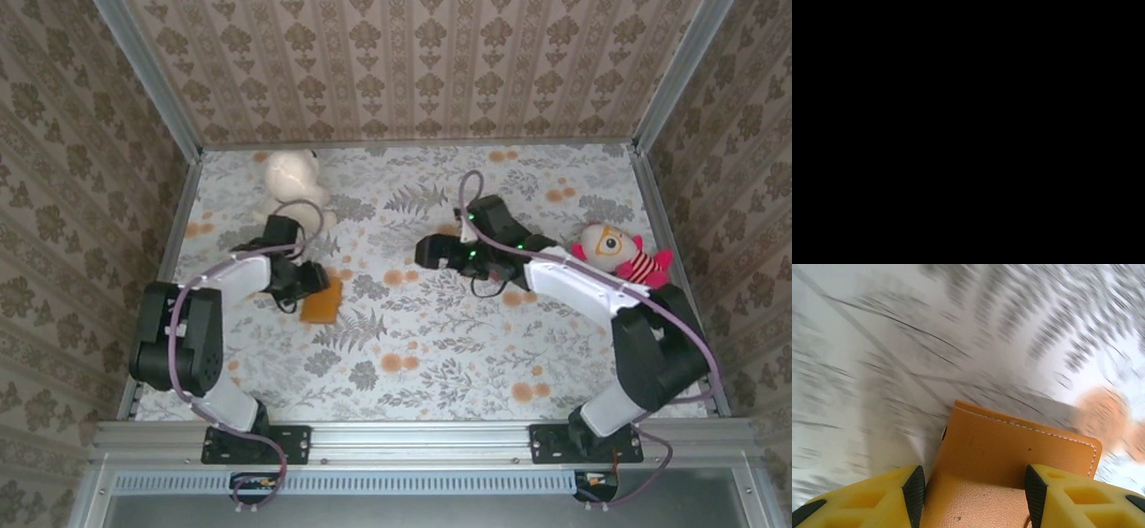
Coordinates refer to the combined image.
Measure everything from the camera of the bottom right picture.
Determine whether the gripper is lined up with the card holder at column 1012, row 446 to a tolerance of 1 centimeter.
no

